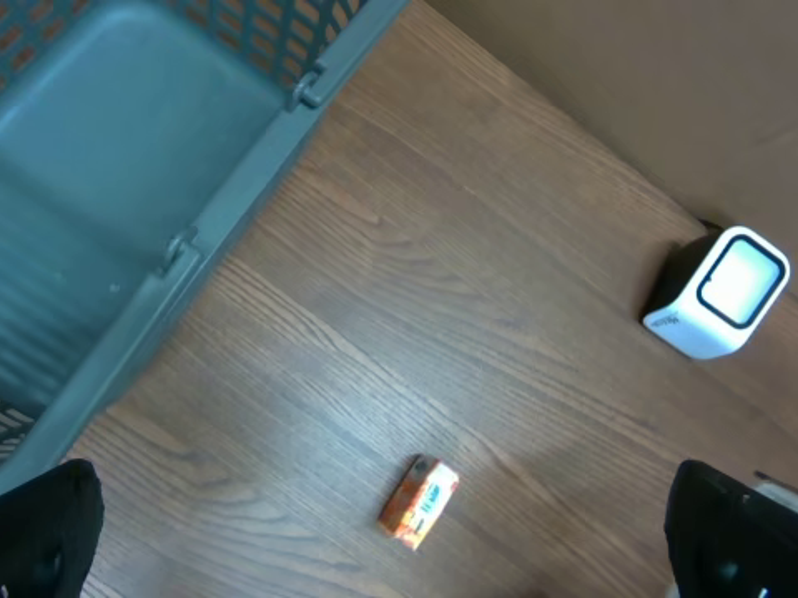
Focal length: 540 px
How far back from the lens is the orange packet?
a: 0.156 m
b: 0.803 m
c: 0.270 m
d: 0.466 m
d
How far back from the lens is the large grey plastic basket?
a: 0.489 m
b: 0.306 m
a
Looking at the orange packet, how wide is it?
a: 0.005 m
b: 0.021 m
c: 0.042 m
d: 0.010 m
c
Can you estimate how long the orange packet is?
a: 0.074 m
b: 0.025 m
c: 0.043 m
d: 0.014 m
a
